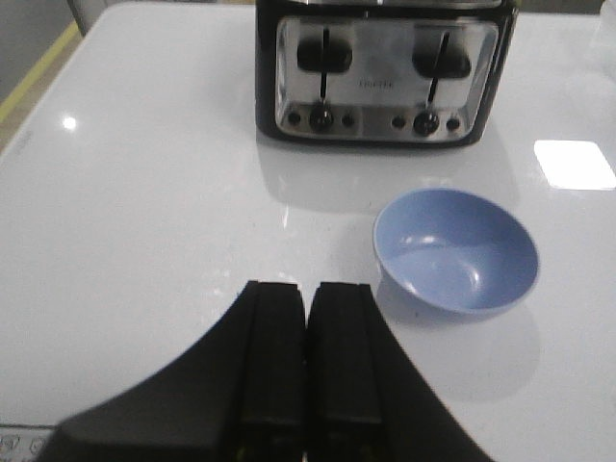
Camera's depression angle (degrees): 49
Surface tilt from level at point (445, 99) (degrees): 89
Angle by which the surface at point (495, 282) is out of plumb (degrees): 31
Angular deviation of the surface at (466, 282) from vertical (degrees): 88
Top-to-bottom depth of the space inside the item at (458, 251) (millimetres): 52
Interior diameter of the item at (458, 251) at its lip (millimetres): 125
